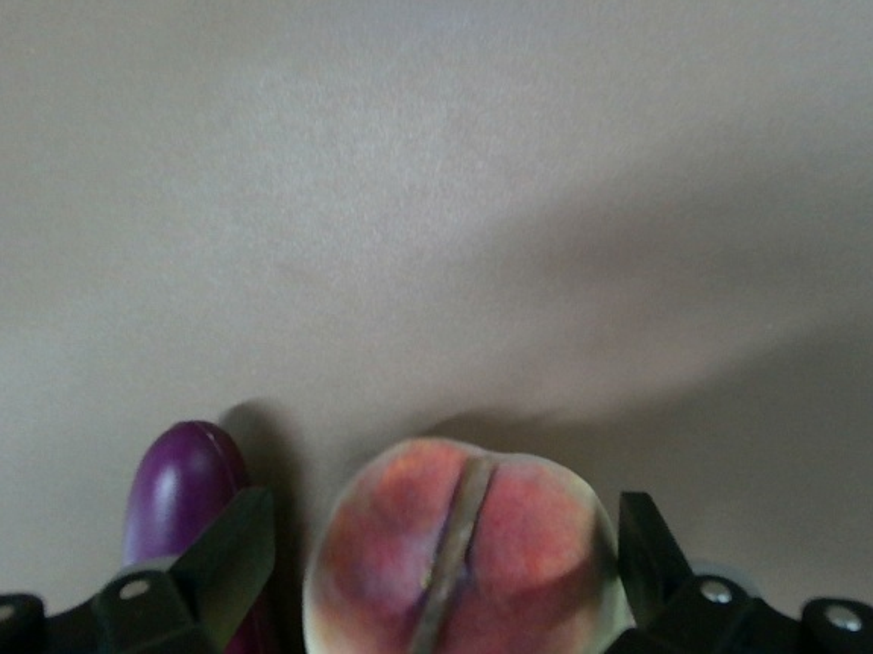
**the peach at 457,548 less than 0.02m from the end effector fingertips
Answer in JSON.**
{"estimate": false}

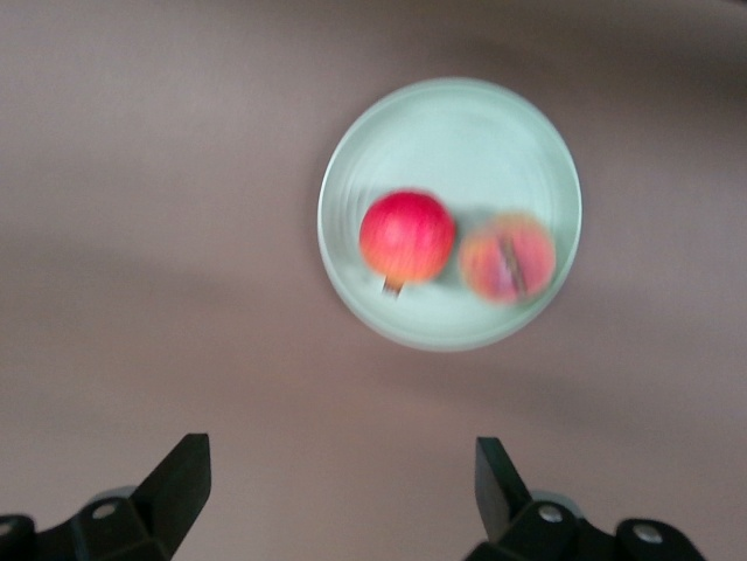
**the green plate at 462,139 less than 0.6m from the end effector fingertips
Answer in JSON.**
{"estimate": true}

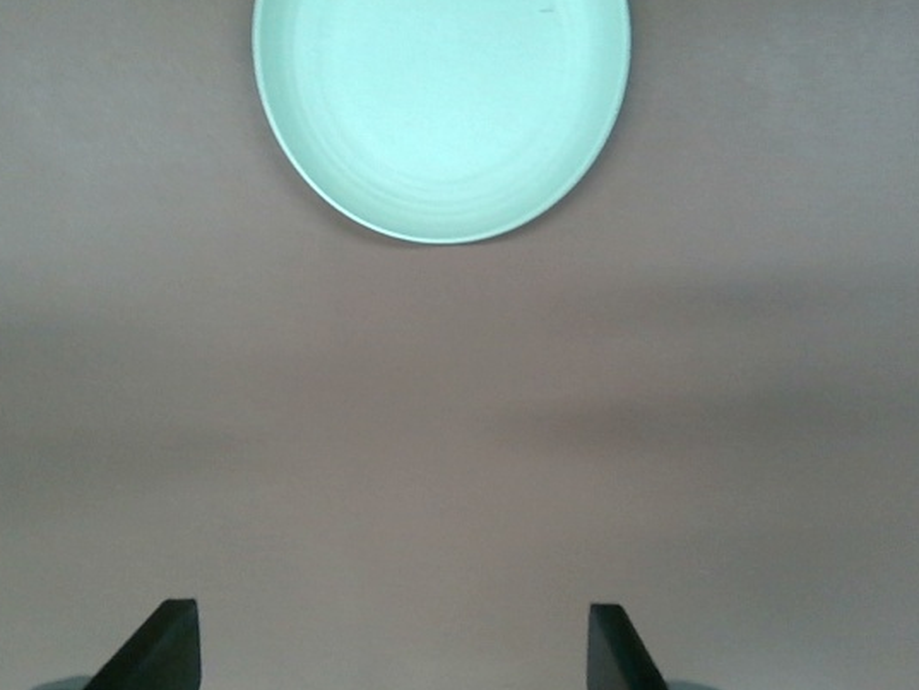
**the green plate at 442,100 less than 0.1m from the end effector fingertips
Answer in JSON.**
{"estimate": false}

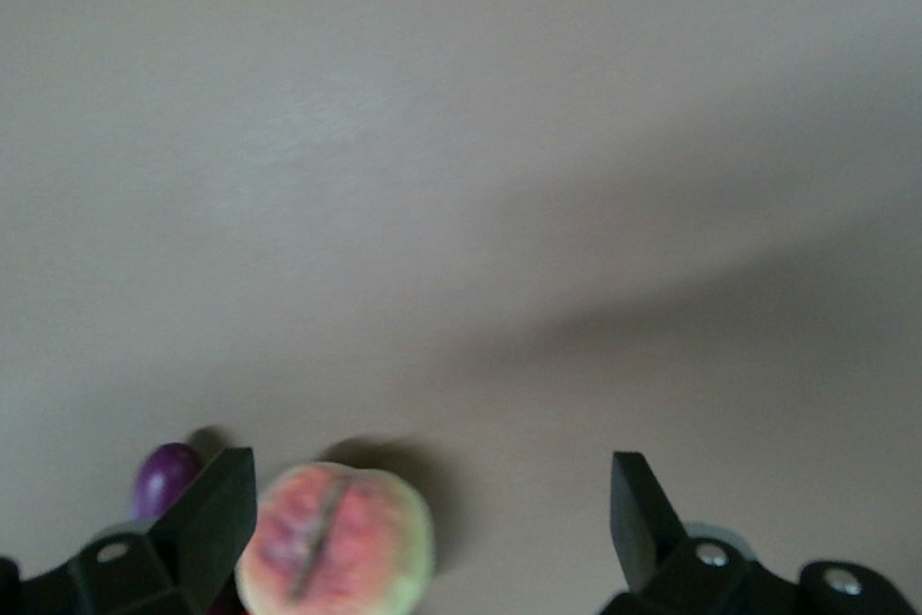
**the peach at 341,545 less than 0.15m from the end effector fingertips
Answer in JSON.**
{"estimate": true}

